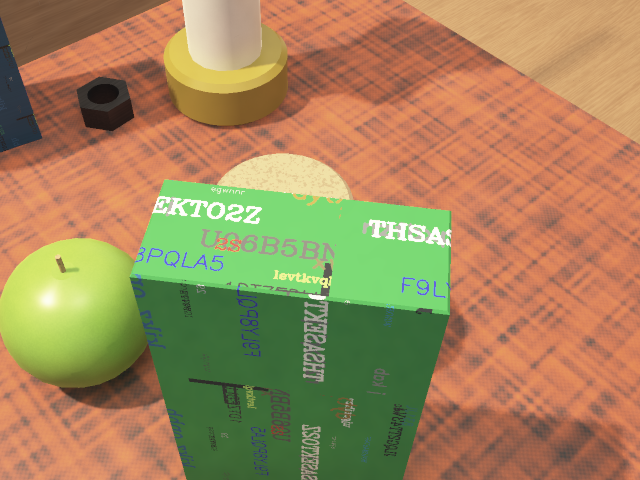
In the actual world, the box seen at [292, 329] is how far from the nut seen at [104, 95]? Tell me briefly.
33 cm

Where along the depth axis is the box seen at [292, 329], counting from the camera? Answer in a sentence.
The box seen at [292, 329] sits about 23 cm away.

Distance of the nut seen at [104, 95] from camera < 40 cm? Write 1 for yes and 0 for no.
0

